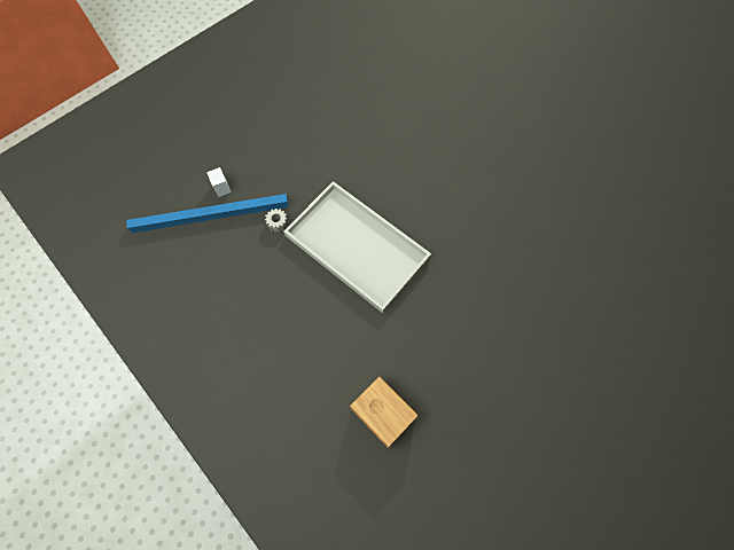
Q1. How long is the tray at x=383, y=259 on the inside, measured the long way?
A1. 16.7 centimeters

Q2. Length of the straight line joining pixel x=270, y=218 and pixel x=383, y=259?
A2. 16.5 centimeters

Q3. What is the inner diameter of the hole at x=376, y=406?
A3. 1.7 centimeters

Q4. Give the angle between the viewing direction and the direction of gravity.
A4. 21 degrees

